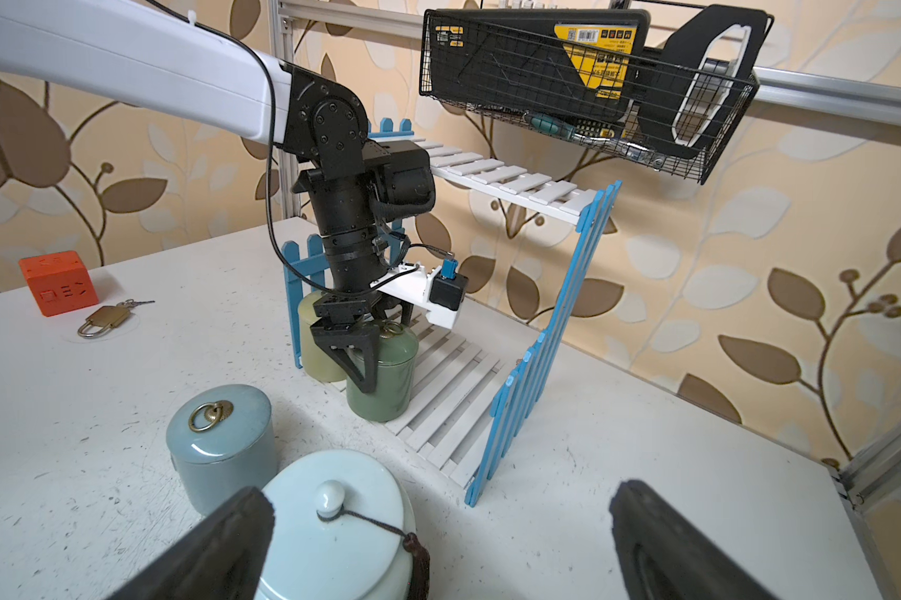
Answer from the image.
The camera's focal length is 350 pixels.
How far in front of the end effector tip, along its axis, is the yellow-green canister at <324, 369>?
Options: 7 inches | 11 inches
11 inches
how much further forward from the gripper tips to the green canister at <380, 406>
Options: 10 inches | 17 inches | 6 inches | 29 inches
10 inches
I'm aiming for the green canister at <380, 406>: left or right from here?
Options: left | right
left
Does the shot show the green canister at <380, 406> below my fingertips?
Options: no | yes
no
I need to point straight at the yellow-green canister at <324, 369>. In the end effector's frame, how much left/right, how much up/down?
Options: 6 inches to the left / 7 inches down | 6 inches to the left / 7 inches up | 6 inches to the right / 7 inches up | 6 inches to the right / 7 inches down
6 inches to the left / 7 inches down
